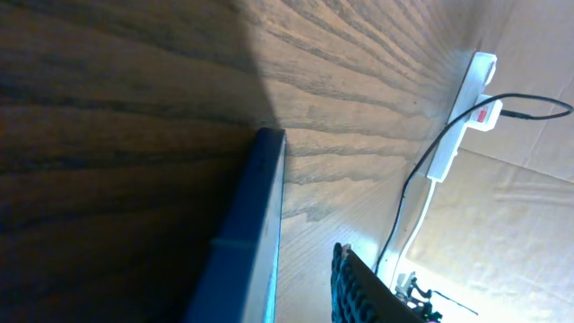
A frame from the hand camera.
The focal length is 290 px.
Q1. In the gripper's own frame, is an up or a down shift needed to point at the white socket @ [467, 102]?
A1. down

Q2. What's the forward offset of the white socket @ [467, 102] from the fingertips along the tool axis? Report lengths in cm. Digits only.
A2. 35.4

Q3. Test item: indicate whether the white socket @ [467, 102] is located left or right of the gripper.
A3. right

